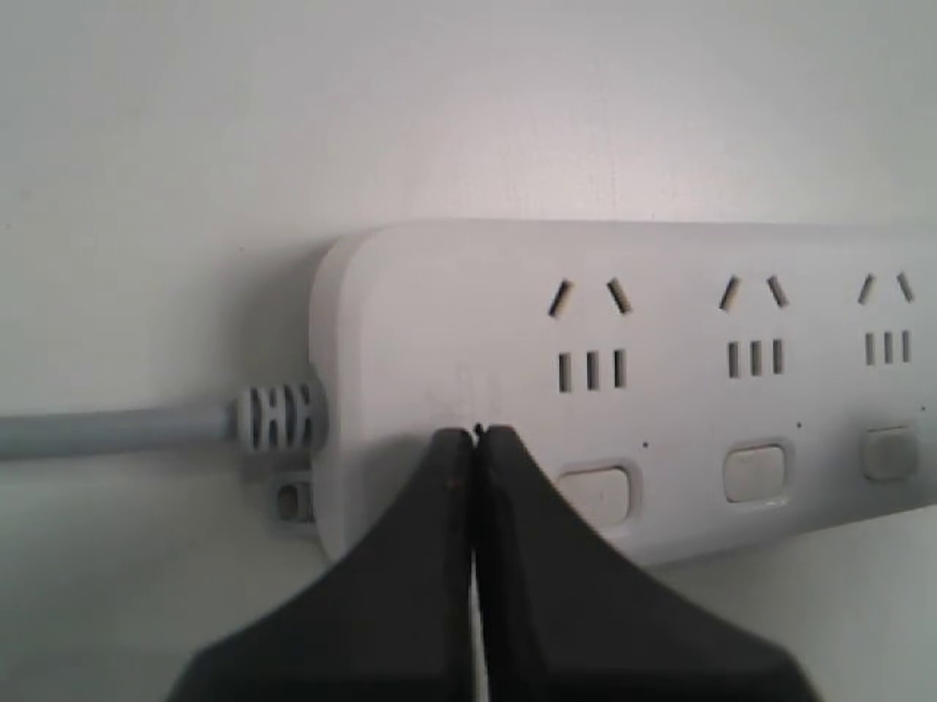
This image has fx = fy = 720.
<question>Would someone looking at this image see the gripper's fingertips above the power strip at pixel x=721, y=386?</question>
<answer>No</answer>
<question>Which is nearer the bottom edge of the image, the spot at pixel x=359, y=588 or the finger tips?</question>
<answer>The spot at pixel x=359, y=588</answer>
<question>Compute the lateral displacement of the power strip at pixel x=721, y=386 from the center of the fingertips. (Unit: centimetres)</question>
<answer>5.3 centimetres to the right</answer>
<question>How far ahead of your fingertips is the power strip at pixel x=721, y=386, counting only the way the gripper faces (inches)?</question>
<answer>Around 1.5 inches</answer>
